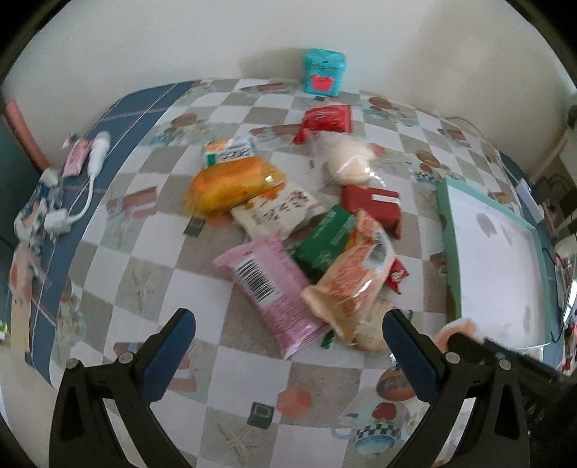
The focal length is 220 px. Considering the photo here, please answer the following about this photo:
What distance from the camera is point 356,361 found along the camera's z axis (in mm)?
178

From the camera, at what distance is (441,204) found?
24.8 centimetres

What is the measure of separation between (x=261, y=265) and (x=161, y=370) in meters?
0.12

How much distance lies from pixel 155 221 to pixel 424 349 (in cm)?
27.8

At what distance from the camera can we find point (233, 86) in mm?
377

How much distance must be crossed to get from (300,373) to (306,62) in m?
0.47

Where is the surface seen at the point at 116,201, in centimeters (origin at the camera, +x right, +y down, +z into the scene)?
(-24.5, -6.6, 24.3)

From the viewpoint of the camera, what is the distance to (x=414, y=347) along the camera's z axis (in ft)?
0.24

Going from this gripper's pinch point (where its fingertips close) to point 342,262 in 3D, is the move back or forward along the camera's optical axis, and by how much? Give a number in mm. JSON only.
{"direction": "forward", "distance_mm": 31}

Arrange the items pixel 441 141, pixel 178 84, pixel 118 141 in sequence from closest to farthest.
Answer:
pixel 118 141 < pixel 441 141 < pixel 178 84

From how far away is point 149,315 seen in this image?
18.6 centimetres

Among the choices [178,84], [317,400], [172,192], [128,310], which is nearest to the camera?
[317,400]

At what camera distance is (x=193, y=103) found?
0.35 metres

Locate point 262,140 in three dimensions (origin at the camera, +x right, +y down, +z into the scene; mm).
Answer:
(-37, -154, 293)

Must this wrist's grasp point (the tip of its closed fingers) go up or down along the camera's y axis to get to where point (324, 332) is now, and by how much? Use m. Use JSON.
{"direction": "down", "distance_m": 0.036}

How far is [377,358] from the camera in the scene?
17.9 centimetres

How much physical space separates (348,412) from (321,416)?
0.083 feet

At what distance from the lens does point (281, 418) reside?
15.3cm

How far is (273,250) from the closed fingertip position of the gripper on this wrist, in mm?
61

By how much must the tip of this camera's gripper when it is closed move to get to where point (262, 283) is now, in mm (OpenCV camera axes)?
(-19, -7, 38)

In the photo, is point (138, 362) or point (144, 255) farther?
point (144, 255)

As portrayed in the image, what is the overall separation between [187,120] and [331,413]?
1.529 ft

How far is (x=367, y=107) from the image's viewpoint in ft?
1.18

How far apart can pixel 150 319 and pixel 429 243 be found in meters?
0.33

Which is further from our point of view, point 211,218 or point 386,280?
point 211,218

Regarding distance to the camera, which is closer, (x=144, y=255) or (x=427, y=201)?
(x=144, y=255)

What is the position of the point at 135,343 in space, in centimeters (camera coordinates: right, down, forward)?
(-15.6, 9.9, 17.1)
